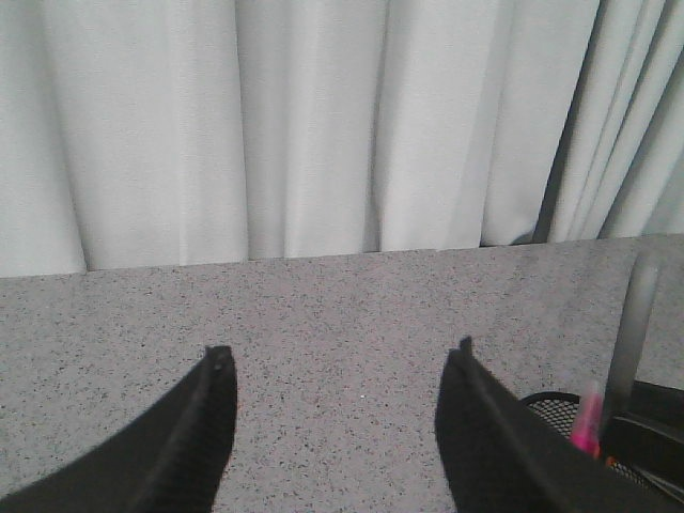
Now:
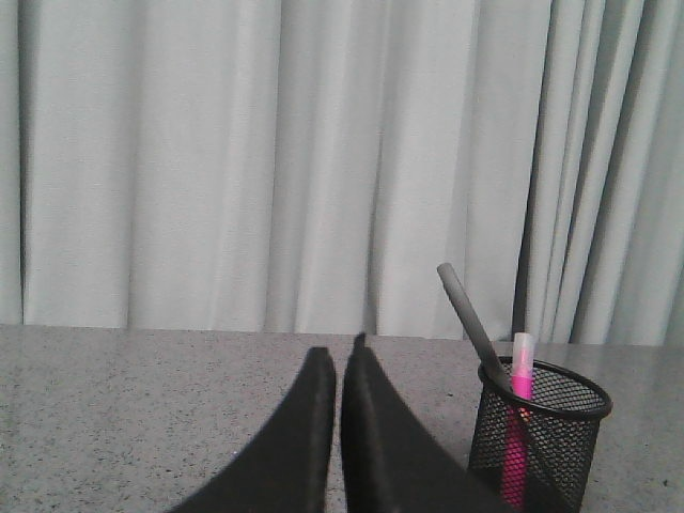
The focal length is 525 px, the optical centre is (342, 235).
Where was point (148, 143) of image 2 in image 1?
[61, 34]
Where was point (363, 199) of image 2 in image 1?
[366, 95]
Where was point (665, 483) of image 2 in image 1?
out of view
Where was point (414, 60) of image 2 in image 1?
out of view
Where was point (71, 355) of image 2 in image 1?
[14, 325]
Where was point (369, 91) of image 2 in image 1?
out of view
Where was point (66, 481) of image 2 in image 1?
out of view
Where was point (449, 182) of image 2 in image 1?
[482, 69]
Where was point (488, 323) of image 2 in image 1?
[511, 220]
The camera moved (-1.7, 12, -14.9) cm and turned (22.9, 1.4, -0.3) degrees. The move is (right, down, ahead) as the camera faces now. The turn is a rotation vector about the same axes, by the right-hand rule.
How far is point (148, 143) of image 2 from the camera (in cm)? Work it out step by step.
Same point in image 1: (61, 34)
Lens distortion: small
Without the rotation = (61, 34) rotated by (-22.9, -1.4, 0.3) degrees = (64, 250)
Disparity in y = 250 - 143 = 107 px
Pixels from centre = 250 - 235 = 15 px
Depth = (focal length · move down - pixels from centre · move ahead) / disparity = (525 · 12 - 15 · (-14.9)) / 107 = (6300 - (-223.5)) / 107 = 6523.5 / 107 = 61.0 cm
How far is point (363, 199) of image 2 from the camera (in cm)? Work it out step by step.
Same point in image 1: (366, 95)
Lens distortion: small
Without the rotation = (366, 95) rotated by (-22.9, -1.4, 0.3) degrees = (353, 309)
Disparity in y = 309 - 199 = 110 px
Pixels from centre = 309 - 235 = 74 px
Depth = (focal length · move down - pixels from centre · move ahead) / disparity = (525 · 12 - 74 · (-14.9)) / 110 = (6300 - (-1102.6)) / 110 = 7402.6 / 110 = 67.3 cm
